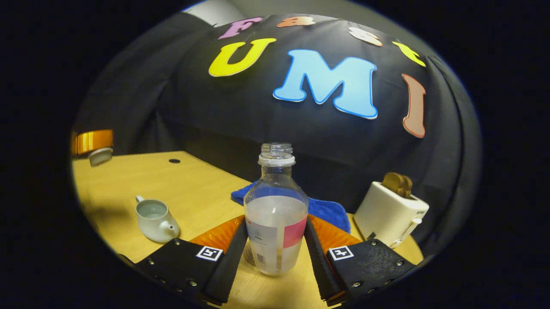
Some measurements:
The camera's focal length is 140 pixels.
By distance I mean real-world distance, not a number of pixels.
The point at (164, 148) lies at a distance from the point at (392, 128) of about 111 cm.
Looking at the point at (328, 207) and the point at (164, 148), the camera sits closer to the point at (328, 207).
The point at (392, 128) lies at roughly 32 cm from the camera.
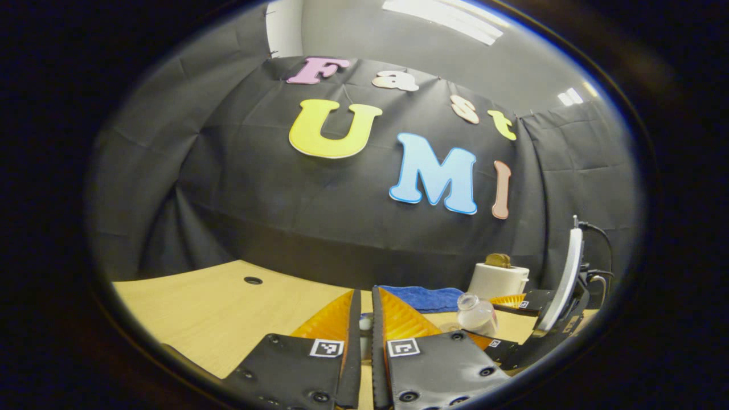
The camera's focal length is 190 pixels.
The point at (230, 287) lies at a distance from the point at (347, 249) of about 41 cm.
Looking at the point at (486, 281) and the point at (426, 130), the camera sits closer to the point at (486, 281).
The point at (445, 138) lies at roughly 75 cm from the camera.
